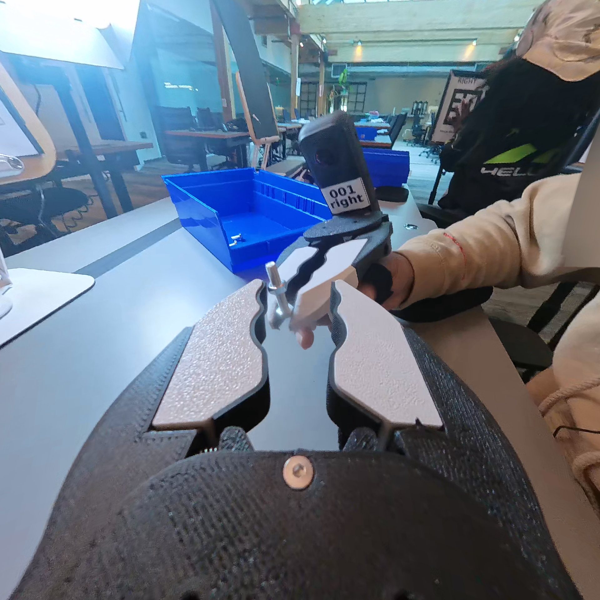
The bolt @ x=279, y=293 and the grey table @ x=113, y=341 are twenty-five centimetres apart.
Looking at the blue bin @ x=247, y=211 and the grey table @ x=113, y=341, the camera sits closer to the grey table.
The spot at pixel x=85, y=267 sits forty-one centimetres from the camera.
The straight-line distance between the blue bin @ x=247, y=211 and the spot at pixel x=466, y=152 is eighty-seven centimetres.
